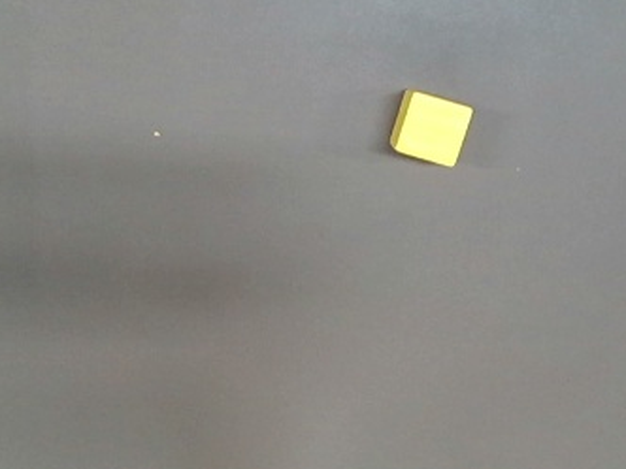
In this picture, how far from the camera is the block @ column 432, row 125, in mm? Looks like 577 millimetres.
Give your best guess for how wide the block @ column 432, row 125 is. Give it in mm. Around 58 millimetres, I'd say.
